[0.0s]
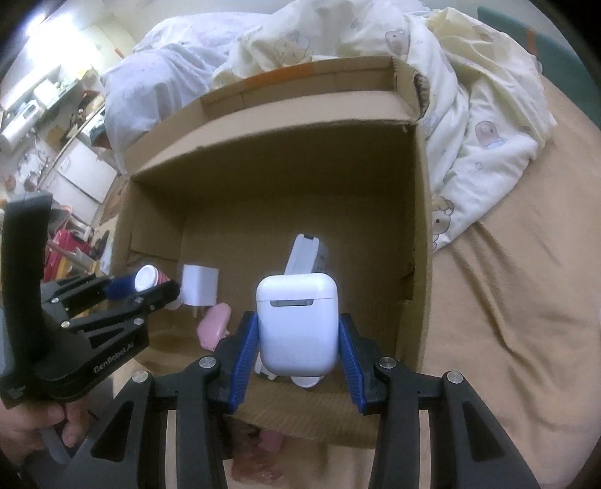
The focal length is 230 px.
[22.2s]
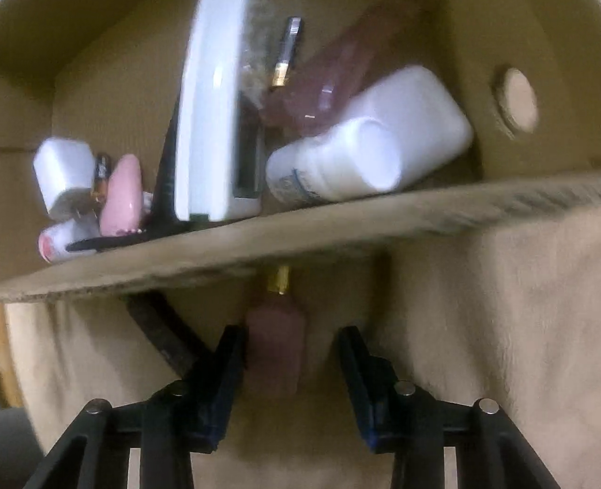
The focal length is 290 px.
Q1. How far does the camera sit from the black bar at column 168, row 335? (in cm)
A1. 11.9

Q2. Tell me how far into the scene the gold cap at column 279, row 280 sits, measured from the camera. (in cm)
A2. 11.5

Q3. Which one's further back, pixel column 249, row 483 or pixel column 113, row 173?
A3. pixel column 113, row 173

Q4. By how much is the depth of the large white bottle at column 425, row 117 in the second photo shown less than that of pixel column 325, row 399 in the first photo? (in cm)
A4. 5.5

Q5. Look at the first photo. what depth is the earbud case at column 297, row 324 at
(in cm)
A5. 10.7

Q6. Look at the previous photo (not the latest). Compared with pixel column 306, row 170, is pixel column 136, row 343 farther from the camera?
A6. no

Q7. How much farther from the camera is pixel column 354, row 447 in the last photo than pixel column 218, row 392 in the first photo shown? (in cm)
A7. 2.9

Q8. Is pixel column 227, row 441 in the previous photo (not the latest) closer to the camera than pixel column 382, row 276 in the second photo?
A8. no

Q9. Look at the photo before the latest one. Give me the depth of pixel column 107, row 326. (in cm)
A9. 10.4

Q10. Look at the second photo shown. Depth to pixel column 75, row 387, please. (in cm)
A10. 14.1

